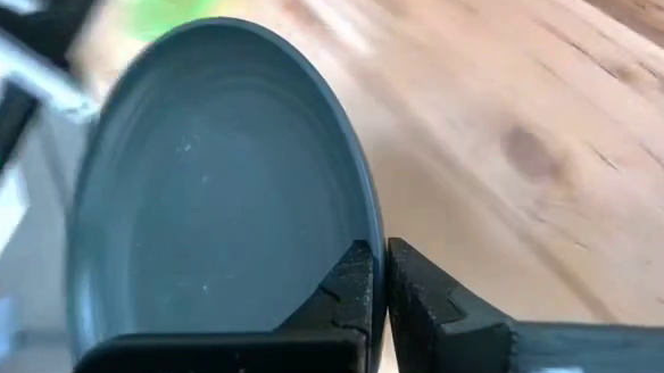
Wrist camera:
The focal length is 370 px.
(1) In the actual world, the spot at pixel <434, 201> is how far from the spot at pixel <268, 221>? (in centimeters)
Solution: 8.9 cm
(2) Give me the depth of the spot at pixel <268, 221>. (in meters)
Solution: 0.146 m
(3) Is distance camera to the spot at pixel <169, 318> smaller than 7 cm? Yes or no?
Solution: no
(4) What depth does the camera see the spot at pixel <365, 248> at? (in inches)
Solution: 3.8 in
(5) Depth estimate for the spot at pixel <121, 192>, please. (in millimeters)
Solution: 192 mm
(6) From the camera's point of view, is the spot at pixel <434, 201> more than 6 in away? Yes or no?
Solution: yes
